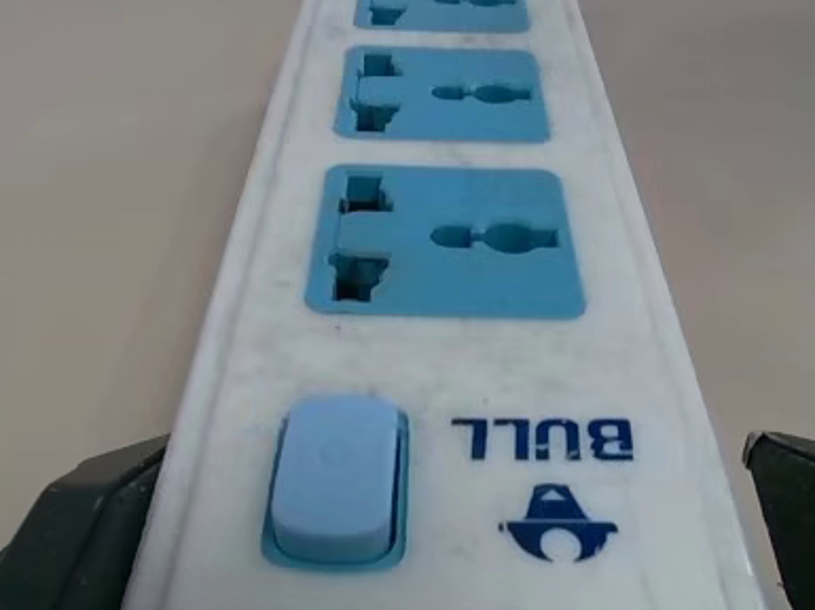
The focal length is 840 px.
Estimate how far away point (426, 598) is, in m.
0.07
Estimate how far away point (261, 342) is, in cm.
9.2
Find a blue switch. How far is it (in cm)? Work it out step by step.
Pixel: (337, 473)
Edges: (276, 476), (400, 486)
Span in pixels = √((400 − 276)² + (486 − 476)²) = 124 px
Actual span ≈ 1.1 cm
Distance from the camera = focal length × actual span ÷ span in pixels = 840 × 1.1 ÷ 124 = 7.5 cm
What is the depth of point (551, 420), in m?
0.08
